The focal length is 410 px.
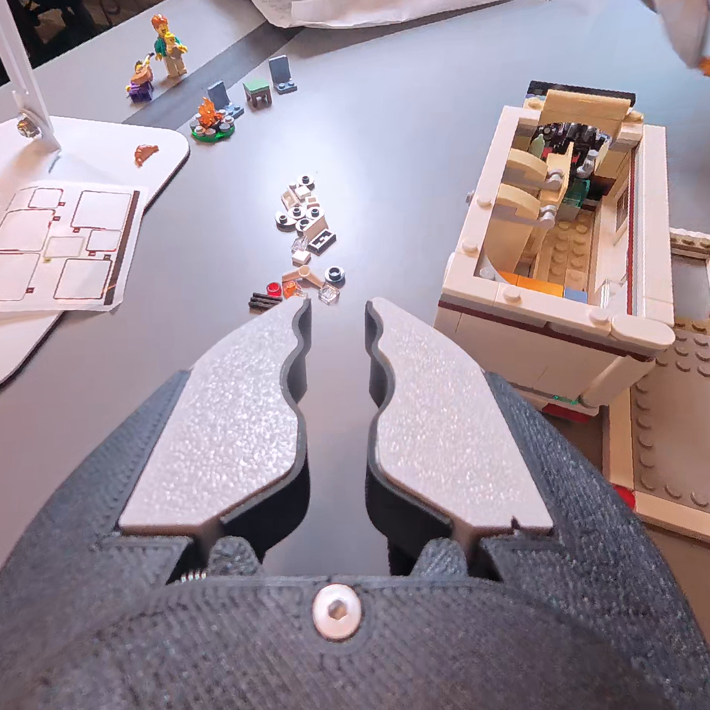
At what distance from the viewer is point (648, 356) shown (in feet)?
0.40

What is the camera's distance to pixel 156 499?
0.220 feet

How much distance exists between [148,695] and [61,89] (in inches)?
18.09

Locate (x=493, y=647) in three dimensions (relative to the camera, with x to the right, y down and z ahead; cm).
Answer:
(1.6, 3.3, 5.0)

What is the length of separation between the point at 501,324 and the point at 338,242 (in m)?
0.13

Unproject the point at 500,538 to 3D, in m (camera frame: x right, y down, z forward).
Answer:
(0.022, 0.027, 0.065)

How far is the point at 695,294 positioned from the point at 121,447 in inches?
9.98

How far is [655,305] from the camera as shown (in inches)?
4.80

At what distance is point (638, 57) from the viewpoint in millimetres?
332

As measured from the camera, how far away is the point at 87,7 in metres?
1.64

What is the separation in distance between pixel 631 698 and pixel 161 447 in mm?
73

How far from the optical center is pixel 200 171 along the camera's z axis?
0.27m

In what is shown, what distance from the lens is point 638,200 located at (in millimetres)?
148

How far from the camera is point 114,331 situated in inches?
8.01

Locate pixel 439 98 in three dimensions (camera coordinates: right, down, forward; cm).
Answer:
(6.4, -20.1, 31.0)

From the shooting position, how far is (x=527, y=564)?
2.43 inches

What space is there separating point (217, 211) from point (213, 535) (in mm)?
229
